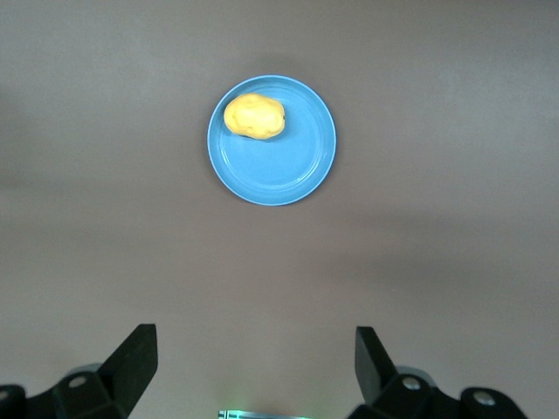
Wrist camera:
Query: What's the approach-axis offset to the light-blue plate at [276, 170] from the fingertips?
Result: 40.2 cm
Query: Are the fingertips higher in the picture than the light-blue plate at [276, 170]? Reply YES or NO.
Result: NO
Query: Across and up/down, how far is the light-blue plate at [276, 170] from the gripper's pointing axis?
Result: 0.6 cm right; 8.0 cm up
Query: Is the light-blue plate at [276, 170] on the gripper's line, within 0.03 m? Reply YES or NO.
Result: NO
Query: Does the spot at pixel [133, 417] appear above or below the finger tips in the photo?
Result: below
